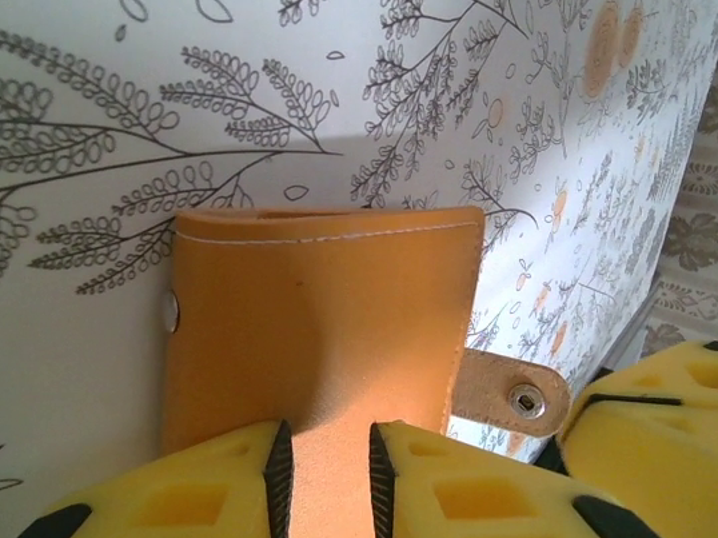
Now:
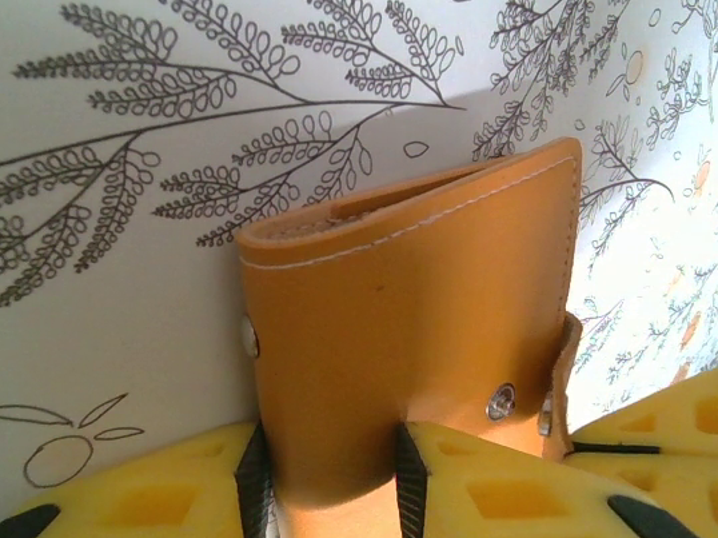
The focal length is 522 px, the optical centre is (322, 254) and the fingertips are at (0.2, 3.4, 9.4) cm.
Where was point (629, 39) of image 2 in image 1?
[489, 89]
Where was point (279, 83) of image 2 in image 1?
[158, 137]
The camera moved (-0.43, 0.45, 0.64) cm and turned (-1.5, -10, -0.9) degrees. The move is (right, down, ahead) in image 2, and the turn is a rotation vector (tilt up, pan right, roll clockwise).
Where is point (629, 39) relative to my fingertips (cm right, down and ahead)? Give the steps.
Match in image 1: (489, 89)
Lens distortion: small, but the parallax is too slight for a reliable depth
Depth ≈ 13.4 cm
Right of the camera = (x - centre x) · depth / focal length = (629 - 322) · 13.4 / 522 = 7.9 cm
Down from the camera = (y - centre y) · depth / focal length = (39 - 254) · 13.4 / 522 = -5.5 cm
Offset = (right, down, depth) - fingertips = (7.9, -5.5, 13.4) - (0.2, 3.4, 9.4) = (7.7, -8.9, 4.0) cm
Would the fingertips close on that exact spot? no
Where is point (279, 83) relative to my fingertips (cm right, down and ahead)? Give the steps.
Match in image 1: (158, 137)
Lens distortion: small
Without the rotation = (158, 137) rotated by (1.5, 10, 0.9) degrees = (255, 125)
Shift in y = 125 - 83 = 42 px
Pixels from centre = 125 - 254 = -129 px
Depth = (focal length · move down - pixels from centre · move ahead) / shift = (522 · 0.45 - (-129) · 0.64) / 42 = (234.9 - (-82.56)) / 42 = 317.46 / 42 = 7.6 cm
Right of the camera = (x - centre x) · depth / focal length = (279 - 322) · 7.6 / 522 = -0.6 cm
Down from the camera = (y - centre y) · depth / focal length = (83 - 254) · 7.6 / 522 = -2.5 cm
Offset = (right, down, depth) - fingertips = (-0.6, -2.5, 7.6) - (0.2, 3.4, 9.4) = (-0.8, -5.9, -1.8) cm
Would the fingertips close on that exact spot? no
